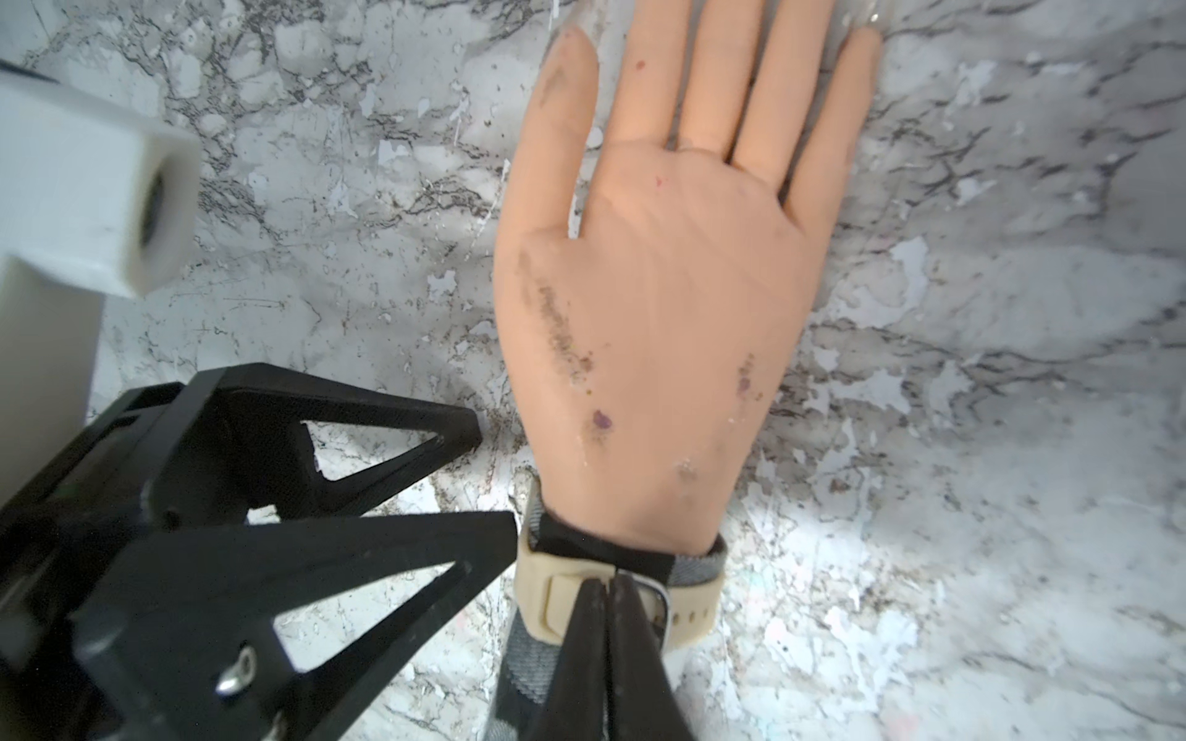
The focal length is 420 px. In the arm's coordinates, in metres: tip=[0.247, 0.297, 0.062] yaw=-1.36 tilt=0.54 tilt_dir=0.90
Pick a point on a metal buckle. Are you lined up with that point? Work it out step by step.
Metal buckle: at (661, 588)
Going straight down, the gripper lands at: (654, 512)
Error right in the image: about 0.013 m
Error up in the image: about 0.001 m
Image right, in the arm's axes = (cos(yaw), sin(yaw)) = (cos(-1.36), sin(-1.36)) = (0.209, -0.978)
Image up, in the arm's axes = (-sin(yaw), cos(yaw)) = (0.978, 0.209)
Move = error right * image right + error up * image up = 0.013 * (0.209, -0.978) + 0.001 * (0.978, 0.209) = (0.004, -0.013) m
Goal = tip + move = (0.247, 0.297) + (0.004, -0.013) = (0.251, 0.284) m
Length of the move = sqrt(0.004^2 + (-0.013)^2) = 0.014 m
Lined up (within 0.02 m)? 0.014 < 0.02, so yes
